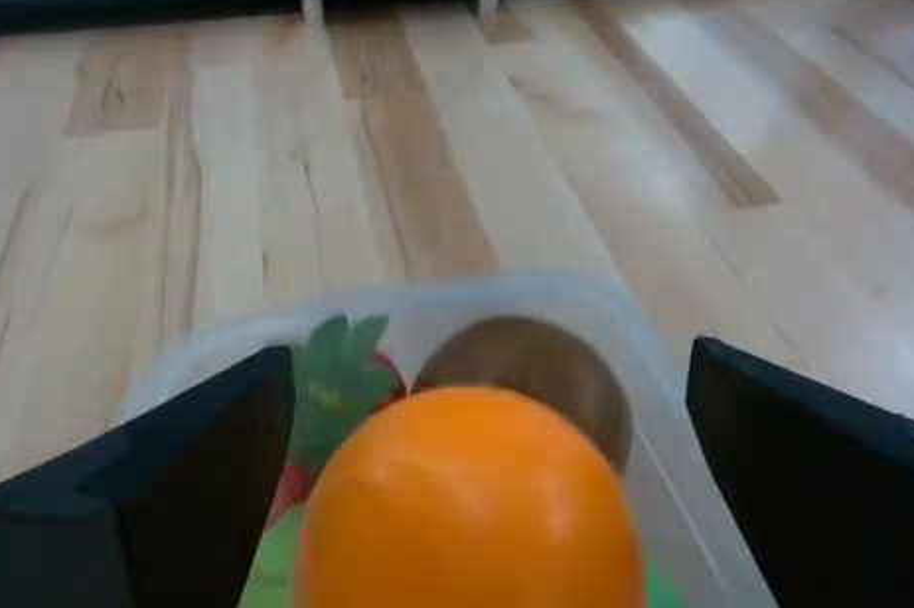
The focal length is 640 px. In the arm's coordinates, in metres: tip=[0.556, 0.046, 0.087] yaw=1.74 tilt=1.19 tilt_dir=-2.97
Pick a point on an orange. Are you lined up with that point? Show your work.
Orange: pixel (470, 498)
Spot straight below the gripper: (467, 577)
Error right in the picture ~ -0.005 m
Error up in the picture ~ -0.029 m (measured in the arm's xy plane; from this camera angle, the point appears above the landing spot)
Picture right, in the arm's axes = (cos(yaw), sin(yaw)) = (cos(1.74), sin(1.74)) = (-0.168, 0.986)
Picture up, in the arm's axes = (-sin(yaw), cos(yaw)) = (-0.986, -0.168)
Move = error right * picture right + error up * picture up = -0.005 * (-0.168, 0.986) + (-0.029) * (-0.986, -0.168) = (0.029, 0.000) m
Target = tip + move = (0.556, 0.046) + (0.029, 0.000) = (0.585, 0.046) m
Length of the move = sqrt(0.029**2 + 0.000**2) = 0.029 m
Lined up (within 0.02 m)? 0.029 >= 0.02, so no
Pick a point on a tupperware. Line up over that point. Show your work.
Tupperware: pixel (638, 342)
Spot straight below the gripper: (467, 577)
Error right in the picture ~ 0.062 m
Error up in the picture ~ 0.078 m
Picture right, in the arm's axes = (cos(yaw), sin(yaw)) = (cos(1.74), sin(1.74)) = (-0.168, 0.986)
Picture up, in the arm's axes = (-sin(yaw), cos(yaw)) = (-0.986, -0.168)
Move = error right * picture right + error up * picture up = 0.062 * (-0.168, 0.986) + 0.078 * (-0.986, -0.168) = (-0.087, 0.048) m
Target = tip + move = (0.556, 0.046) + (-0.087, 0.048) = (0.469, 0.094) m
Length of the move = sqrt((-0.087)**2 + 0.048**2) = 0.099 m
Lined up already (within 0.02 m)? 0.099 >= 0.02, so no
